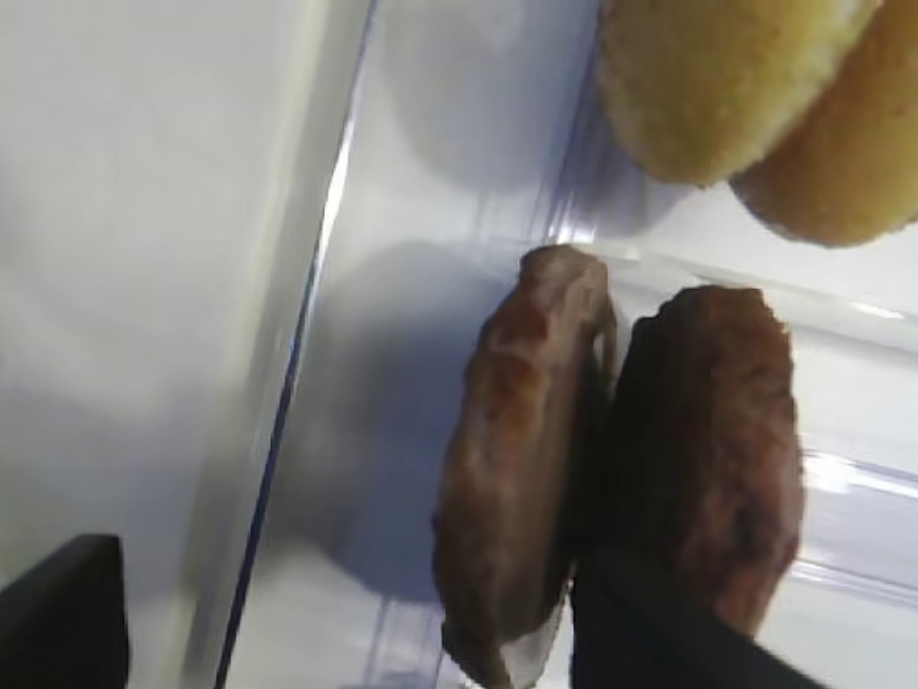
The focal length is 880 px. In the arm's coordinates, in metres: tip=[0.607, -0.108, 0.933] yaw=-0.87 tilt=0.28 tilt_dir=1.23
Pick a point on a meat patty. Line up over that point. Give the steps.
Meat patty: pixel (532, 379)
Going straight down, the gripper lands at: (420, 441)
Error right in the image ≈ 0.026 m
Error up in the image ≈ 0.026 m
Image right, in the arm's axes = (cos(yaw), sin(yaw)) = (cos(-0.87), sin(-0.87)) = (0.645, -0.764)
Image up, in the arm's axes = (-sin(yaw), cos(yaw)) = (0.764, 0.645)
Move = error right × image right + error up × image up = 0.026 × (0.645, -0.764) + 0.026 × (0.764, 0.645) = (0.037, -0.003) m
Target = tip + move = (0.607, -0.108) + (0.037, -0.003) = (0.644, -0.111) m
Length of the move = √(0.037² + (-0.003)²) = 0.037 m
Lined up already (within 0.02 m)? 0.037 ≥ 0.02, so no
